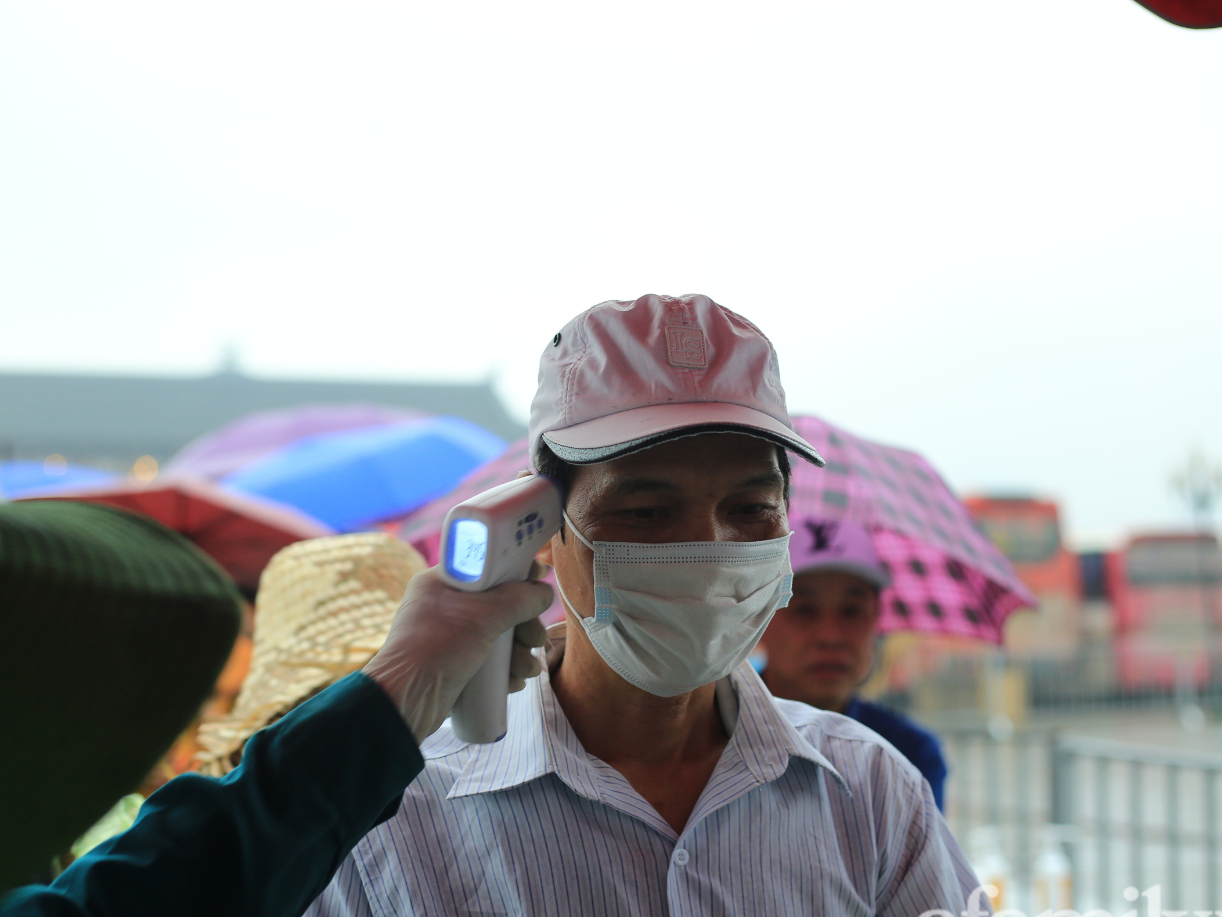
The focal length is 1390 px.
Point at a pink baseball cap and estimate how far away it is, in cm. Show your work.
Location: (655, 381)
Opposite edges: (539, 387), (777, 375)
Span in pixels = √((777 − 539)² + (387 − 375)²) = 238 px
True span ≈ 20.9 cm
Distance = focal length × true span / span in pixels = 1390 × 20.9 / 238 = 122.1 cm
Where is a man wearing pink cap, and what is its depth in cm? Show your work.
Location: (839, 636)
Opposite edges: (792, 511), (940, 809)
Span in pixels = √((940 − 792)² + (809 − 511)²) = 333 px
True span ≈ 44.1 cm
Distance = focal length × true span / span in pixels = 1390 × 44.1 / 333 = 184.1 cm
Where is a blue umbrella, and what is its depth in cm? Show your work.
Location: (368, 470)
Opposite edges: (229, 488), (505, 446)
Span in pixels = √((505 − 229)² + (488 − 446)²) = 279 px
True span ≈ 68.6 cm
Distance = focal length × true span / span in pixels = 1390 × 68.6 / 279 = 341.8 cm
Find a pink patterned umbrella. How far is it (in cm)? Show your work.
Location: (862, 497)
Opposite edges: (416, 510), (1009, 564)
Span in pixels = √((1009 − 416)² + (564 − 510)²) = 595 px
True span ≈ 80.4 cm
Distance = focal length × true span / span in pixels = 1390 × 80.4 / 595 = 187.8 cm
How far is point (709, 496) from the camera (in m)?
1.221
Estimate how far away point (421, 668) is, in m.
0.986
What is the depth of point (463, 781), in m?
1.198
